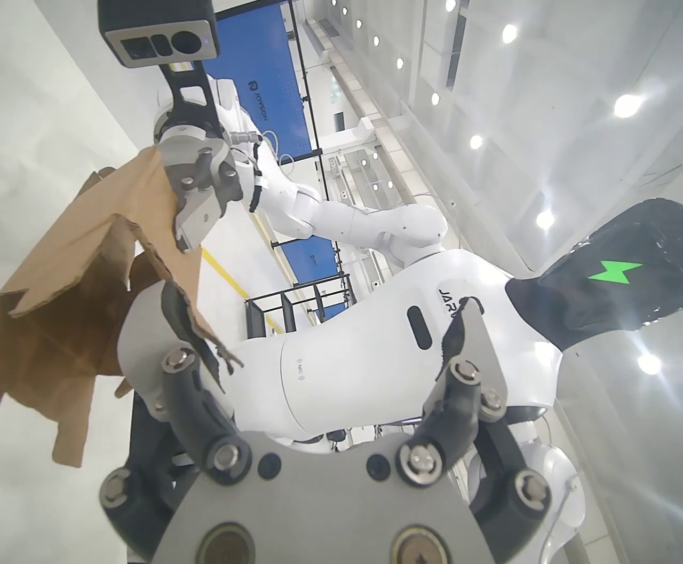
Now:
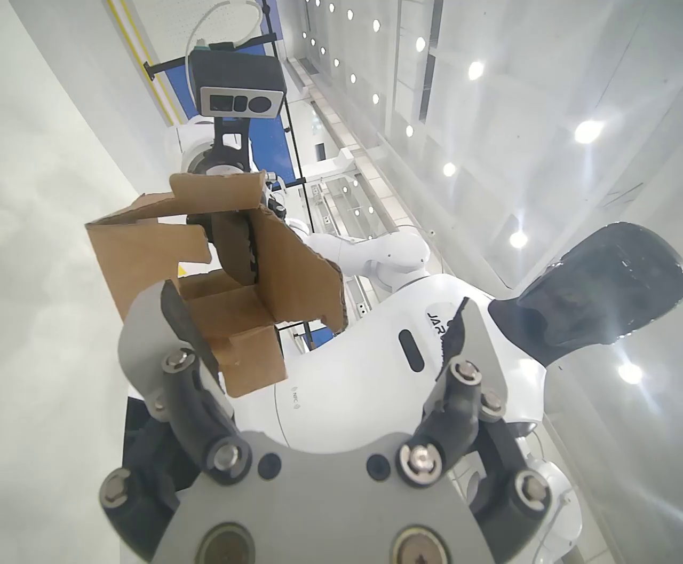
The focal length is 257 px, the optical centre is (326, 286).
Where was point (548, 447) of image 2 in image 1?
[556, 432]
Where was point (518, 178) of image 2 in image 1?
[550, 153]
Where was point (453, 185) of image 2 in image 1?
[479, 158]
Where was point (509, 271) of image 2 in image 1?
[533, 252]
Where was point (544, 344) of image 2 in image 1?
[563, 327]
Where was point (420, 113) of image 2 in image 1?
[448, 80]
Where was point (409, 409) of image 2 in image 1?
[415, 386]
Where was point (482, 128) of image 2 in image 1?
[514, 97]
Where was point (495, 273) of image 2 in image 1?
[517, 255]
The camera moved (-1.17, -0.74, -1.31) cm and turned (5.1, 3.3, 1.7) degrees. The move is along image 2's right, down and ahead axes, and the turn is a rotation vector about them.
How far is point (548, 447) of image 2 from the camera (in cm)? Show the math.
Match in image 1: (556, 432)
Lens distortion: too large to triangulate
Depth by eye ≈ 375.7 cm
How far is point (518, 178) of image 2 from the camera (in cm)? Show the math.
Match in image 1: (550, 153)
Lens distortion: too large to triangulate
Depth by eye ≈ 347.8 cm
